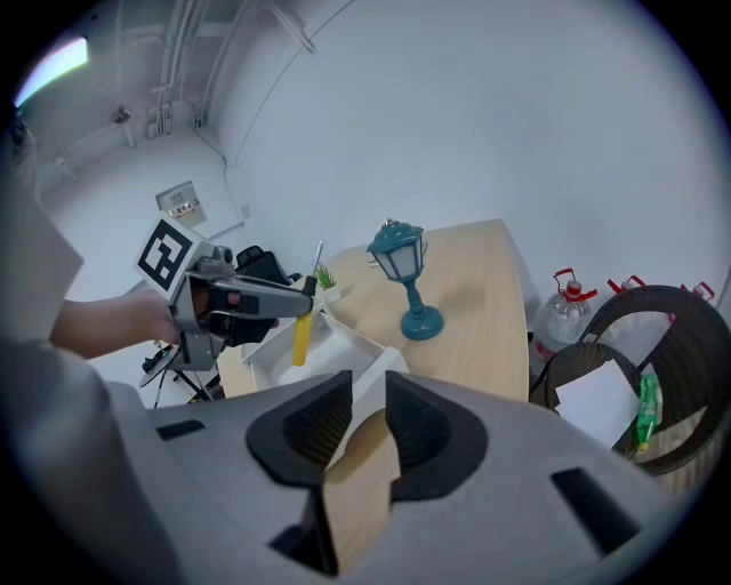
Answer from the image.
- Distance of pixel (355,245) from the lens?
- 116.1 centimetres
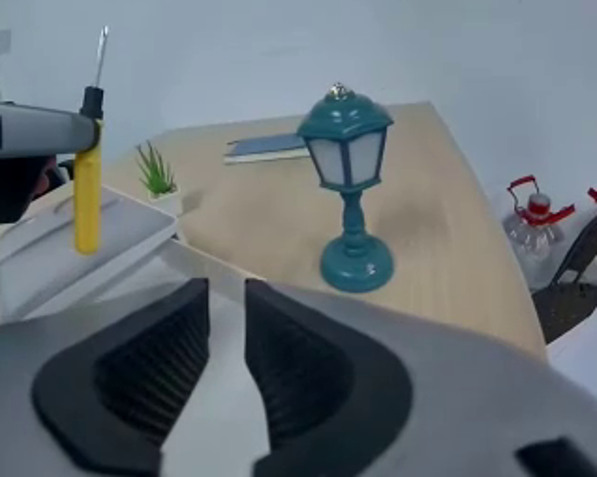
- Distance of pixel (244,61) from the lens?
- 78.5 centimetres
